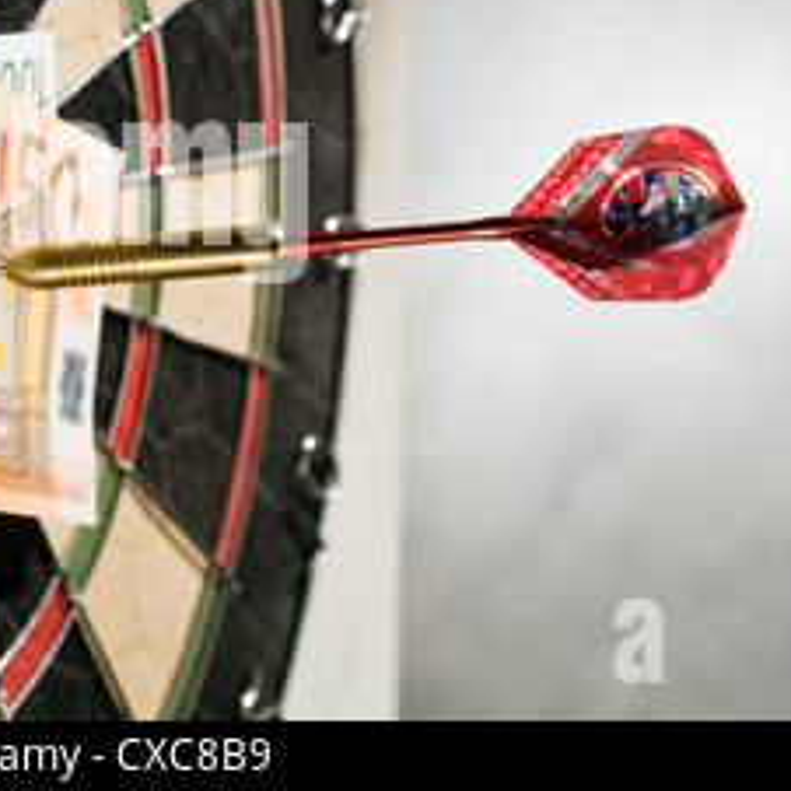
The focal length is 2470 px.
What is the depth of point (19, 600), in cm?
48.8
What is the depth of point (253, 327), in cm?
58.4
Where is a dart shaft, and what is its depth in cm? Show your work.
Location: (222, 253)
Edge pixels: (5, 267), (544, 225)
Size in pixels = sqrt((544 - 5)^2 + (267 - 225)^2) = 541 px
Real size: about 8.8 cm
Depth = focal length * real size / size in pixels = 2470 * 8.8 / 541 = 40.2 cm
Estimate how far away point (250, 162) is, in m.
0.575
